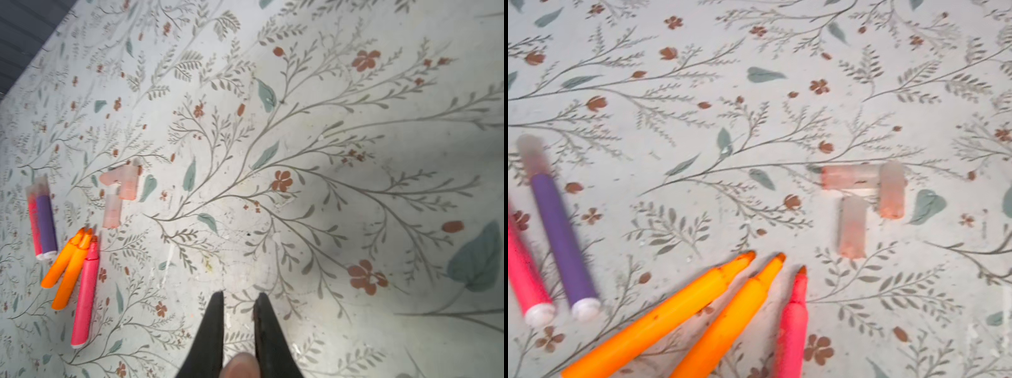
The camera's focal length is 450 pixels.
Estimate, in the real 3D scene, the distance from pixel 643,156 to pixel 692,139. Report lengths in cm. No need to be exact. Around 4 centimetres.
From this vantage point, how far off is pixel 683,319, in cm? No need to be exact. It's 24 centimetres away.
If I drew a straight line from pixel 725,282 to pixel 560,131, how long would it be, in cm? No need to be exact. Straight line: 17 centimetres.
What's nearer the camera in this picture, pixel 725,282 or pixel 560,131? The closer one is pixel 725,282.
What's the z-distance of pixel 692,139 from the camera, in cm? No need to be exact. Pixel 692,139 sits about 33 centimetres away.
